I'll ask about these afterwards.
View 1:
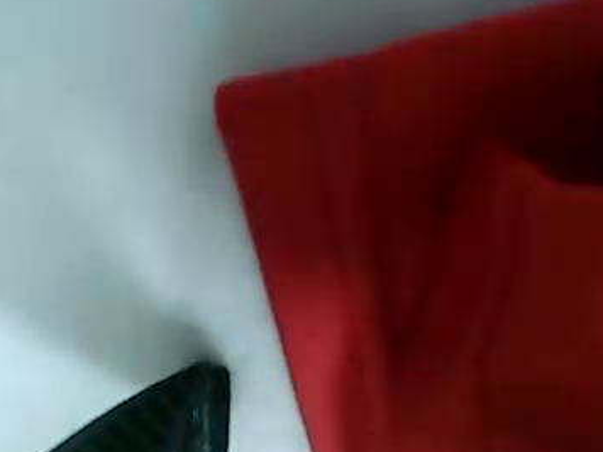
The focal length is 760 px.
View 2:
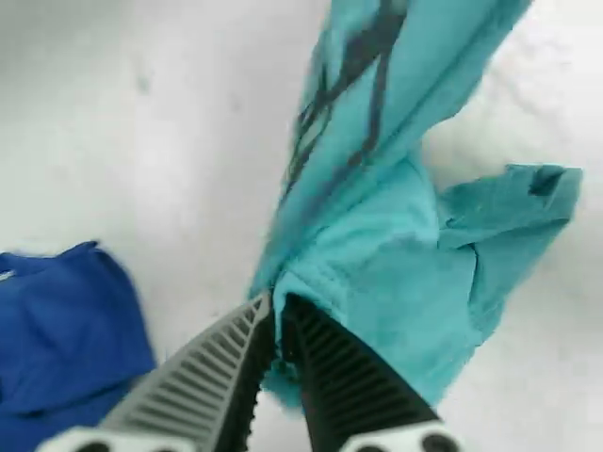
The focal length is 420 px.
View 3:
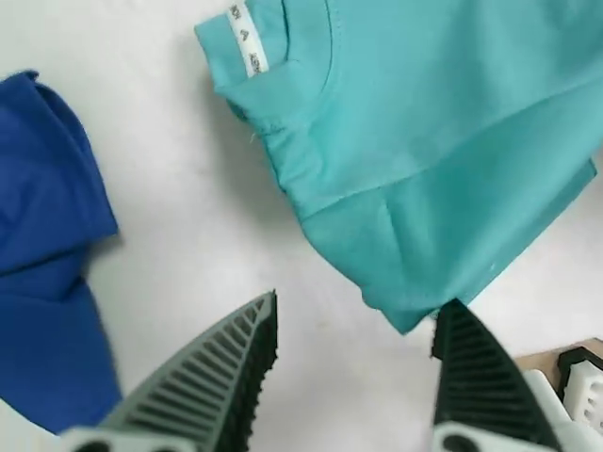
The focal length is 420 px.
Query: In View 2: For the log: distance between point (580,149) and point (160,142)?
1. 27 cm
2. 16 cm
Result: 1
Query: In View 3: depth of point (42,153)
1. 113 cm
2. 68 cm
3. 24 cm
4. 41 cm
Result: 3
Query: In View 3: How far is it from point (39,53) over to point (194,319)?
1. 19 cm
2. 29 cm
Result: 1
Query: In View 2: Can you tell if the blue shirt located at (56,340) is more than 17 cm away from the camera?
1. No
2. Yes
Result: 2
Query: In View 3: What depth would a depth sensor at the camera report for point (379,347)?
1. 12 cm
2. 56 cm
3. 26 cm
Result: 3
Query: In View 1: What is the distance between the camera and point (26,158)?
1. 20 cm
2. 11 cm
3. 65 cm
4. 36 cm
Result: 2
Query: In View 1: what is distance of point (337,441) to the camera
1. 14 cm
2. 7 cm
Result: 1
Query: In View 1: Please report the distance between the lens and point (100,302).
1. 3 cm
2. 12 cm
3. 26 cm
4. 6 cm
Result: 2
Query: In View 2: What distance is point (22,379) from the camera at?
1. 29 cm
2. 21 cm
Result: 1
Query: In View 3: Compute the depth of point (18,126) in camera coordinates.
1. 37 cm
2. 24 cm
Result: 2
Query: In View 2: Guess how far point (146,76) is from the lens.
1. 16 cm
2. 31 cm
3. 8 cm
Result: 2
